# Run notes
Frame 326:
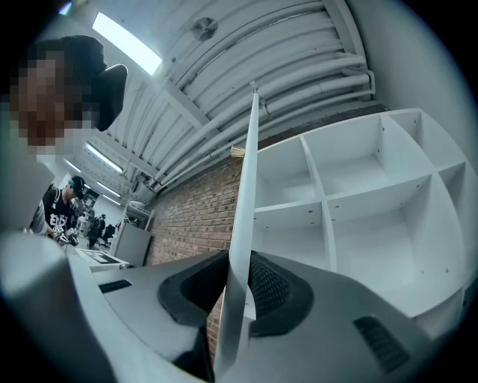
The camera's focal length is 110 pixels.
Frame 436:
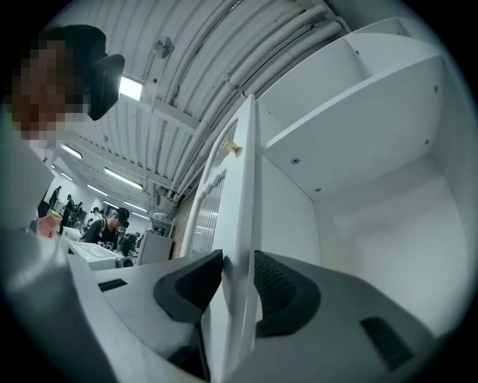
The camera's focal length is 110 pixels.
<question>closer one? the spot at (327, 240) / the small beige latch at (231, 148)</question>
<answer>small beige latch at (231, 148)</answer>
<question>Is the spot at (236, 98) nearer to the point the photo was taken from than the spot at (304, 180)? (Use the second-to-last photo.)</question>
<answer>No</answer>
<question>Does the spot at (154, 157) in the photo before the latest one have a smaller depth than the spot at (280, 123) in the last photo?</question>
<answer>No</answer>
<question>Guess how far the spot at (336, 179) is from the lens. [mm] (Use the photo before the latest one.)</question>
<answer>459</answer>
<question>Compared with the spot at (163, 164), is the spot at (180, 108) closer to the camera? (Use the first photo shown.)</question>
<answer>Yes</answer>
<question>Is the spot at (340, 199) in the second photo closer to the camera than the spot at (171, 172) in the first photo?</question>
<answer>Yes</answer>
